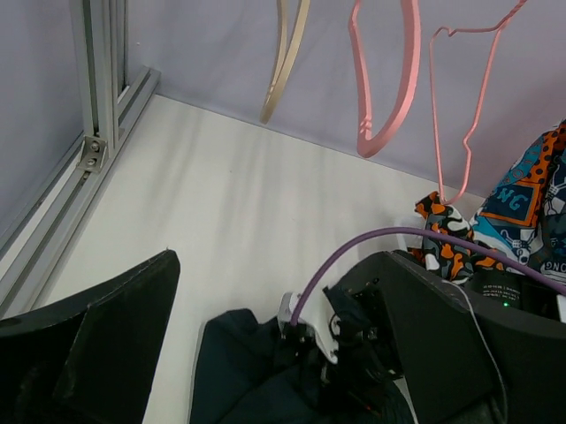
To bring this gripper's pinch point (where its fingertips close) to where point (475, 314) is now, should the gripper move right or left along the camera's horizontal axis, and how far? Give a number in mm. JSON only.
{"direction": "right", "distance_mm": 47}

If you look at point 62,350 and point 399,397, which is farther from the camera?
point 399,397

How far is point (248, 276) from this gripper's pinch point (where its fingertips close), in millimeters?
413

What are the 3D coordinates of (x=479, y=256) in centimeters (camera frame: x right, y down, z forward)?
(33.5, 7.1, 58.6)

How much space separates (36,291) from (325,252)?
438mm

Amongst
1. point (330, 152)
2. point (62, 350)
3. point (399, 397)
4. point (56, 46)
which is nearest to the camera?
point (62, 350)

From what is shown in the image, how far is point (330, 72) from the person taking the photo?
2.473ft

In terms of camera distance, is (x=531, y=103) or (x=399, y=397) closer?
(x=399, y=397)

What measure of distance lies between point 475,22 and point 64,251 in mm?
823

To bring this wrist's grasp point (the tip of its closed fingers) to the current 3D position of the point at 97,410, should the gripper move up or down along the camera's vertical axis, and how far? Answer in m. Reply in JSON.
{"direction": "down", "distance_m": 0.029}

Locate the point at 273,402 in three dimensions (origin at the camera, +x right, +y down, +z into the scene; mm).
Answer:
(-13, 221, 404)

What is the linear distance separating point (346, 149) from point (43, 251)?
69.7 centimetres

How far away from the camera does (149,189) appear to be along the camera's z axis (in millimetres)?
598

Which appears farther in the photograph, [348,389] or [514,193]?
[514,193]

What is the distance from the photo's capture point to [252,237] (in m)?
0.606

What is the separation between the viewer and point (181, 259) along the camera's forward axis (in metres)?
0.530

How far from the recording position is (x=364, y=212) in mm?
754

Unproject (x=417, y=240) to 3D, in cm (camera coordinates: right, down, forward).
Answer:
(24.7, 4.7, 63.7)

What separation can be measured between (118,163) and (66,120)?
102mm

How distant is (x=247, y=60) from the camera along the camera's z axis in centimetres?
74.8

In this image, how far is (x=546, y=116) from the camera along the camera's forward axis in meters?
0.809

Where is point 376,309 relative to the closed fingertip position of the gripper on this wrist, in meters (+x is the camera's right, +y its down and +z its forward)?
(0.091, 0.072, 0.184)

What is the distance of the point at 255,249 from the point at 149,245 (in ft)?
0.554

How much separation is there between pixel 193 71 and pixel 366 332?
676 mm

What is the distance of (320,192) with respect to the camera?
2.458ft

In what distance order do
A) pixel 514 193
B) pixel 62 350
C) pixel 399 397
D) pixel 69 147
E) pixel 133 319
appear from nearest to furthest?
1. pixel 62 350
2. pixel 133 319
3. pixel 399 397
4. pixel 69 147
5. pixel 514 193

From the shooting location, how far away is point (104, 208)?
0.544 metres
